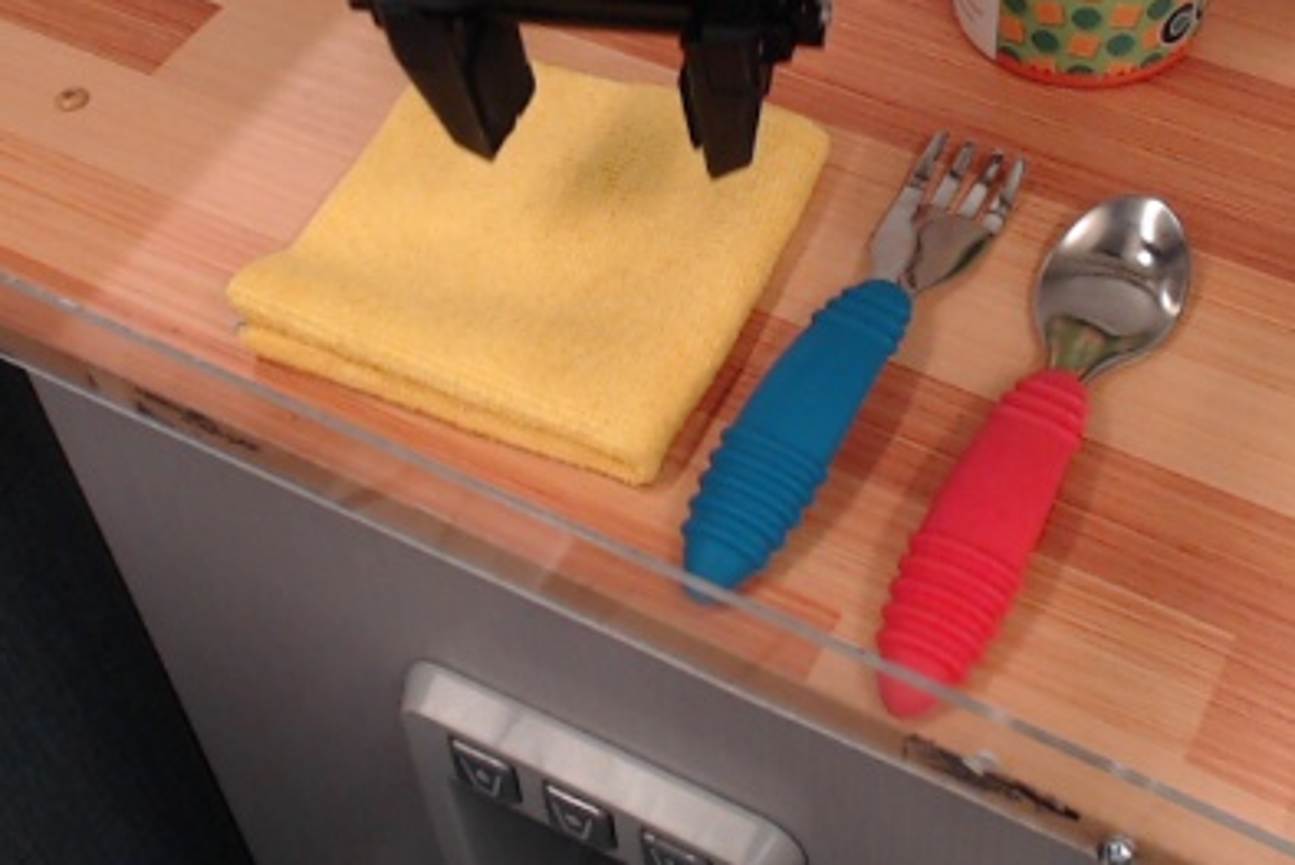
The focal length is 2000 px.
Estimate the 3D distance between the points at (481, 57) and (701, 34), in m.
0.06
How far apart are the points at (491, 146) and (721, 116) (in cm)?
5.9
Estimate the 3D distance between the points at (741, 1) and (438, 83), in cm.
7.2
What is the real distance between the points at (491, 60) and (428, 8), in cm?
3.2
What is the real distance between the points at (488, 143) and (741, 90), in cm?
6.7
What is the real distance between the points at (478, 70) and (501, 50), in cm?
1.5
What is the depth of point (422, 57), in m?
0.41
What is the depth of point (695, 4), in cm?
39.8
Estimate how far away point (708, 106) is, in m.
0.41
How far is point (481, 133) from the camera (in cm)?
43.4
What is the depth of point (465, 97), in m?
0.42
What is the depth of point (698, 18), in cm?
39.6
